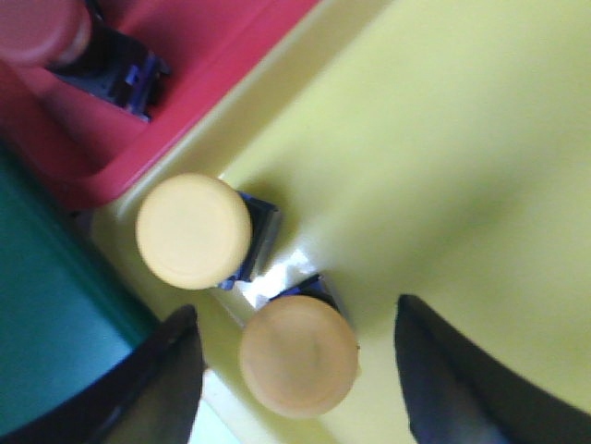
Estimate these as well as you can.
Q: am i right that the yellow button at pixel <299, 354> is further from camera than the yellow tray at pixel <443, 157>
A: no
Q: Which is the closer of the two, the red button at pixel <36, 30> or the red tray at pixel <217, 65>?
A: red button
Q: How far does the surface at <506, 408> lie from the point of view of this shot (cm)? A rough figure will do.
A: 7
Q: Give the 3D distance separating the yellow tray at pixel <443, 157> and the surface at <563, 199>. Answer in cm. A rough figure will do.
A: 5
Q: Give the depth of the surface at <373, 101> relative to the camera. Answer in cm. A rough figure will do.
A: 21
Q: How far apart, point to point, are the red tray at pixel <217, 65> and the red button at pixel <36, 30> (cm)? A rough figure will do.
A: 7
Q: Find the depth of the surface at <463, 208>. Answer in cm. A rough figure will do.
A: 21
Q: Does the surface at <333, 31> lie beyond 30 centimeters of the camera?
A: no
